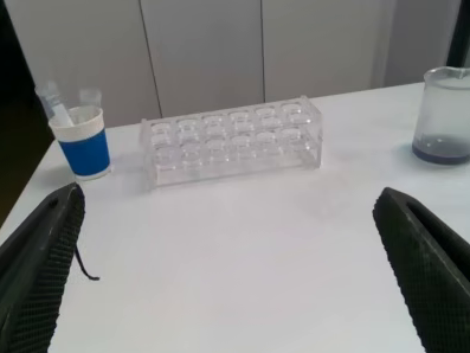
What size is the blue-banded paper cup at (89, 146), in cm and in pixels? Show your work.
Physical span: about 10.3 cm
Endpoints: (71, 109), (103, 173)
Span in pixels = sqrt((103 - 71)^2 + (173 - 109)^2) = 72 px
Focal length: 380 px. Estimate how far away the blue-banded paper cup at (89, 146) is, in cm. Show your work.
Depth = focal length * physical span / span in pixels = 380 * 10.3 / 72 = 54.4 cm
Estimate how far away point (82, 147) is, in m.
0.540
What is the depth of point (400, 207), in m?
0.104
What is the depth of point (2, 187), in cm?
222.9
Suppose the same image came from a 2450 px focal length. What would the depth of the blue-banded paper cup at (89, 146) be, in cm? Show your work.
Depth = focal length * physical span / span in pixels = 2450 * 10.3 / 72 = 350.5 cm
